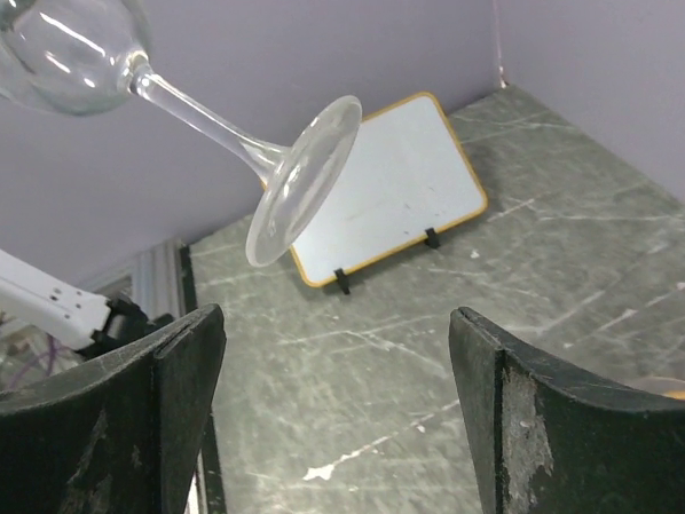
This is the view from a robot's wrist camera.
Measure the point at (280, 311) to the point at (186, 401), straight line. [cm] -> 59.2 cm.
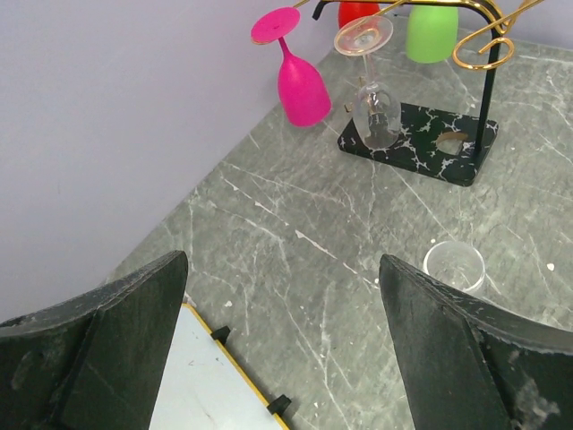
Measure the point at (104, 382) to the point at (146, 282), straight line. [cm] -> 3.1 cm.
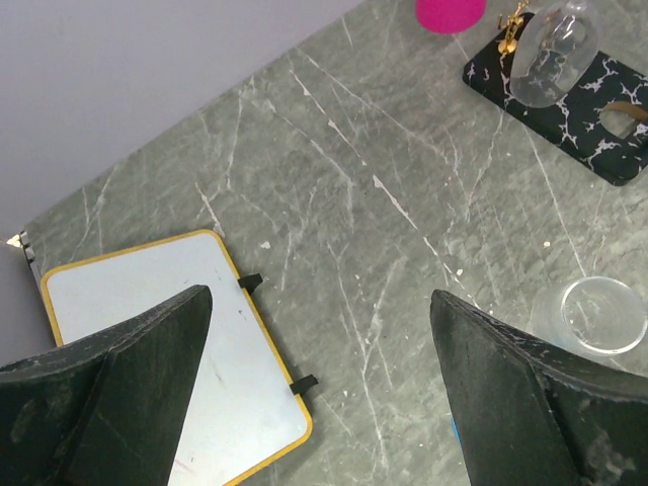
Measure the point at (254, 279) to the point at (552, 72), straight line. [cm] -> 40.2 cm.
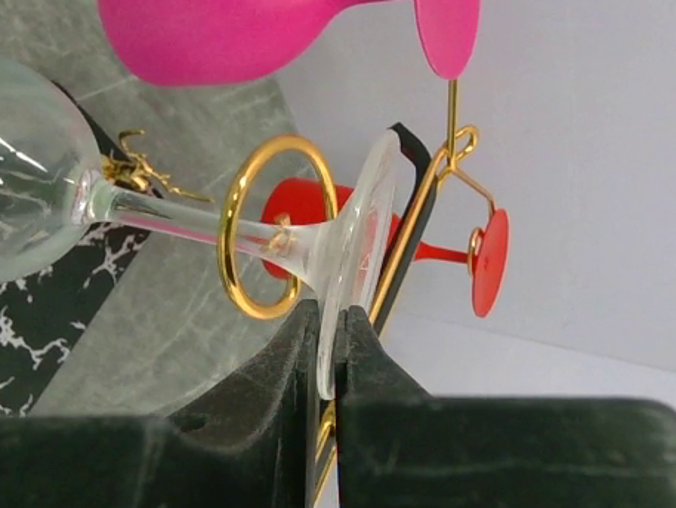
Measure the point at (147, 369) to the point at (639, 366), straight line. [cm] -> 49.6 cm.
